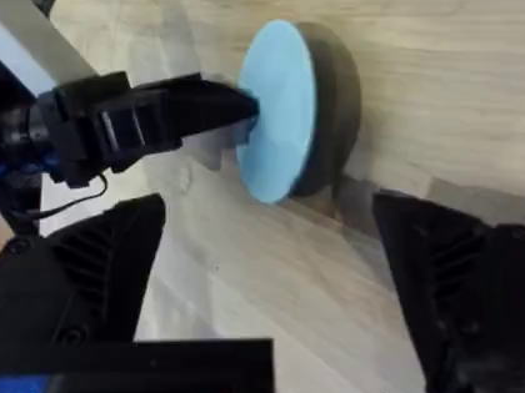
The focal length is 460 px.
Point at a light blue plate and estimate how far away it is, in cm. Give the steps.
Position in the image: (278, 74)
Edge pixels: (274, 203), (280, 21)
Apparent size = √((280 - 274)² + (203 - 21)²) = 182 px
True size ≈ 11.2 cm
Depth = focal length · true size / apparent size = 460 · 11.2 / 182 = 28.3 cm
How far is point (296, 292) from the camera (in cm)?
30.6
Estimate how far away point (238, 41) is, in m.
0.346
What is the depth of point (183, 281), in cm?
41.6
